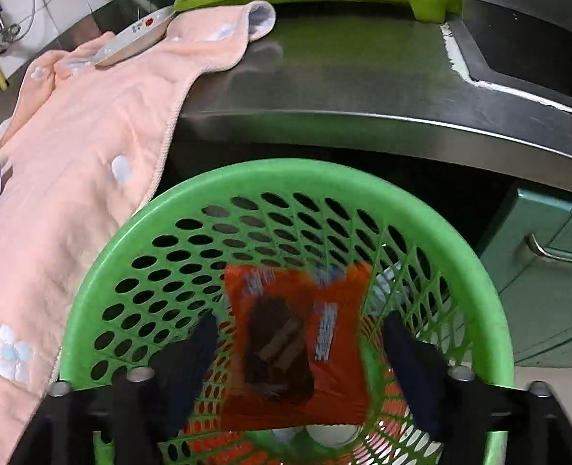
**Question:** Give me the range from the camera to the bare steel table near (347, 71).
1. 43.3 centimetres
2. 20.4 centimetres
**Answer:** 2.

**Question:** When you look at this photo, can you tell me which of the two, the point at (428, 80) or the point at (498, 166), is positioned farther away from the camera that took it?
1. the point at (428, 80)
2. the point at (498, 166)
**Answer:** 1.

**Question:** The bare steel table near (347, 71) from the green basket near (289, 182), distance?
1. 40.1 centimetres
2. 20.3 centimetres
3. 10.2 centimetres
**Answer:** 3.

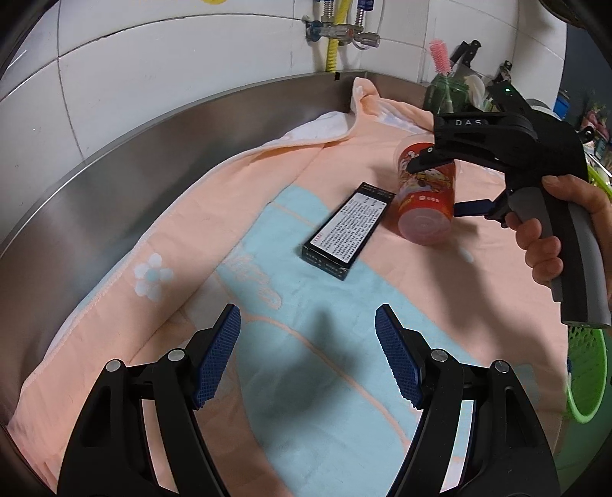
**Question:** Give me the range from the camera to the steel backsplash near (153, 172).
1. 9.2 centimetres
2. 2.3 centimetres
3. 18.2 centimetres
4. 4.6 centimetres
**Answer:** 3.

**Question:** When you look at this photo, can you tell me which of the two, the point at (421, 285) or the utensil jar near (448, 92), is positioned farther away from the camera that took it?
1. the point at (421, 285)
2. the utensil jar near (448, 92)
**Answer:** 2.

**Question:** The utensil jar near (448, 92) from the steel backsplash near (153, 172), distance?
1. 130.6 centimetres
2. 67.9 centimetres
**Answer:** 2.

